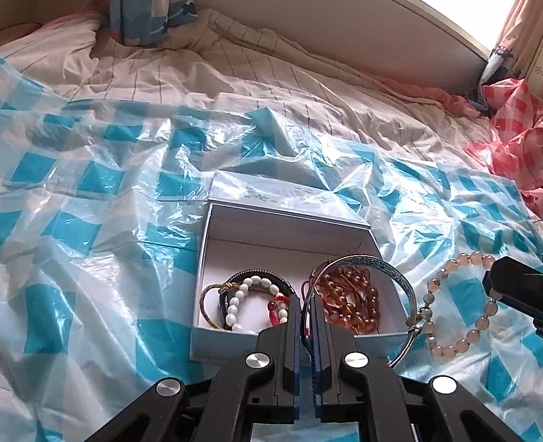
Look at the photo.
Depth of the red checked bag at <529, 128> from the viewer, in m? 0.763 m
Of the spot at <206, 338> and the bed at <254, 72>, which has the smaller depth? the spot at <206, 338>
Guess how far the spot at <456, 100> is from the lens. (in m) 0.984 m
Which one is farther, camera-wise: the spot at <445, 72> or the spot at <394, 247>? the spot at <445, 72>
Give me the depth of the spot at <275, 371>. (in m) 0.078 m
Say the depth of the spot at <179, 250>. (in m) 0.270 m
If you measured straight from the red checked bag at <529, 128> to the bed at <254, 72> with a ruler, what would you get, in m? 1.082 m
